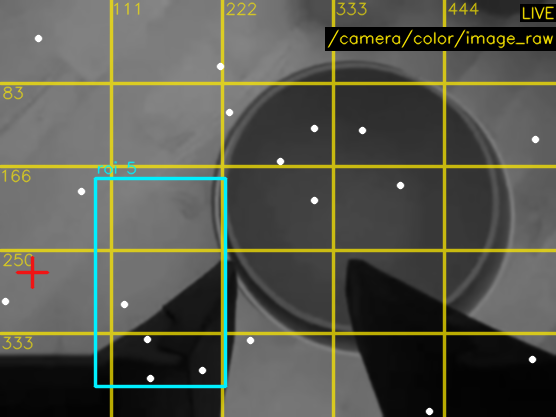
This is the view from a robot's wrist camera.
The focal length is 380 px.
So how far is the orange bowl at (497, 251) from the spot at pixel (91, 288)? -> about 27.1 centimetres
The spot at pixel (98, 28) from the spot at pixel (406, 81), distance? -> about 24.4 centimetres
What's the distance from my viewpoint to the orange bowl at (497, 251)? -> about 21.5 centimetres
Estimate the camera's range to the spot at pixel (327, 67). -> about 22.0 centimetres
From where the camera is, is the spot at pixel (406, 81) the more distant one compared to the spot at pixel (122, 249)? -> no
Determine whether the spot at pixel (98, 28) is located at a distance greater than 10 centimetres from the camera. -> yes
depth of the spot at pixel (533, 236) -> about 30.3 centimetres
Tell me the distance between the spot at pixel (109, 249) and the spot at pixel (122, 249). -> about 1.0 centimetres
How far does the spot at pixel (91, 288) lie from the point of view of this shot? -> about 27.2 centimetres
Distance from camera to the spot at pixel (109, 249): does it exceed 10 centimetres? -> yes
